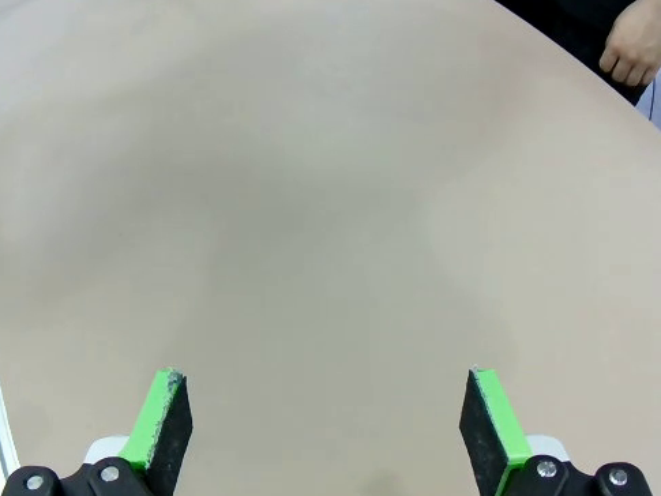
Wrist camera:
Q: Give me the range from the camera to the desk at (318,187). No need to be exact. Don't use digits.
A: Thirty-six centimetres
Q: Give me the range from the camera to point (504,250). No need to be exact. Don't use digits.
A: Thirty-three centimetres
Q: Give me the range from the camera to point (85,316). No need to be exact. Don't use digits.
A: Thirty-one centimetres
Q: Give me the range from the camera to point (529,233). No need to be exact. Don't use digits.
A: Thirty-four centimetres
Q: Give me the range from the camera to point (299,447). No need to be exact. Don't use digits.
A: Twenty-six centimetres
Q: Give me the range from the camera to point (79,300). No need to be exact. Don't use digits.
A: Thirty-two centimetres
